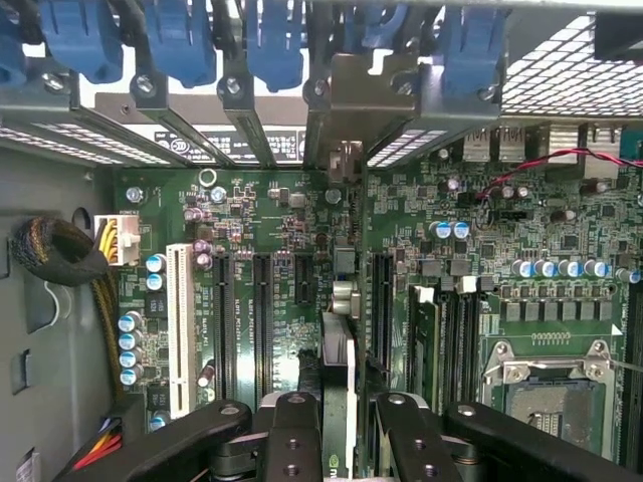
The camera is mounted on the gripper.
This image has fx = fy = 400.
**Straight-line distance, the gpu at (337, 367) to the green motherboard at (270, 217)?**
Measured point to point, the gpu at (337, 367) and the green motherboard at (270, 217) are 10 centimeters apart.

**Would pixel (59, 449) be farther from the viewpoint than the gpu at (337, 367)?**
Yes

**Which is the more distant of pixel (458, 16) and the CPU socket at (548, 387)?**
Measured from the camera, the farther of pixel (458, 16) and the CPU socket at (548, 387) is the CPU socket at (548, 387).

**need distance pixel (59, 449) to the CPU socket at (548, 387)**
The distance of pixel (59, 449) from the CPU socket at (548, 387) is about 24 centimeters.

